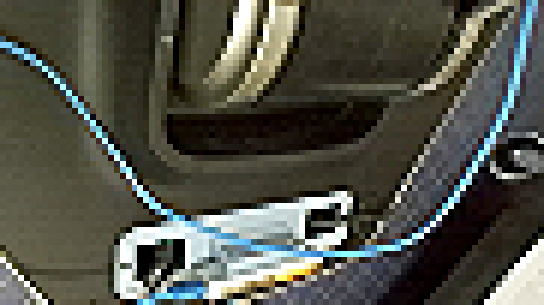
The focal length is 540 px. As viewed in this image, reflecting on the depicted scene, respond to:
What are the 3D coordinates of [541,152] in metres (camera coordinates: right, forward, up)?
(0.632, 1.329, -0.004)

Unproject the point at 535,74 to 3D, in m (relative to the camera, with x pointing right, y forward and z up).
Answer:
(0.607, 1.324, 0.177)

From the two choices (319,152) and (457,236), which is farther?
(457,236)

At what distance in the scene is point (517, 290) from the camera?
1112 mm

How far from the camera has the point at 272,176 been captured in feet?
1.379

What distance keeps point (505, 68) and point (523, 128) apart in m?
0.259

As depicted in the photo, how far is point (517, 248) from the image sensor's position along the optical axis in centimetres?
115.8

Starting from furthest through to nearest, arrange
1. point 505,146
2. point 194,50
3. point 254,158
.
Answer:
point 505,146, point 254,158, point 194,50

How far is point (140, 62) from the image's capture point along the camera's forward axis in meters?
0.299

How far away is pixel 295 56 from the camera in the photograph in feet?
0.903

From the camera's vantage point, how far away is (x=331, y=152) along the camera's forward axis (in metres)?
0.411

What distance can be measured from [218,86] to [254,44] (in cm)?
3.2

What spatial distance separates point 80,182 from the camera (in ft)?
1.053

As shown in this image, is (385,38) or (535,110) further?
(535,110)

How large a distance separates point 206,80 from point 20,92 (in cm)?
10.0

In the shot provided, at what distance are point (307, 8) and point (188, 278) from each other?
217mm

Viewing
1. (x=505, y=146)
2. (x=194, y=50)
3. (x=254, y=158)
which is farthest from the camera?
(x=505, y=146)

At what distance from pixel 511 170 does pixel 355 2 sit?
3.903ft

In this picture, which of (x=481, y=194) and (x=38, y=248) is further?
(x=481, y=194)

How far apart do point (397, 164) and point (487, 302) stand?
75.7 cm

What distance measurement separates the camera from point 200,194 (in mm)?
381

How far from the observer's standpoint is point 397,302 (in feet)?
4.605

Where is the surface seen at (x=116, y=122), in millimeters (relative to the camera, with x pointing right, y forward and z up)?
(-93, 316, 18)
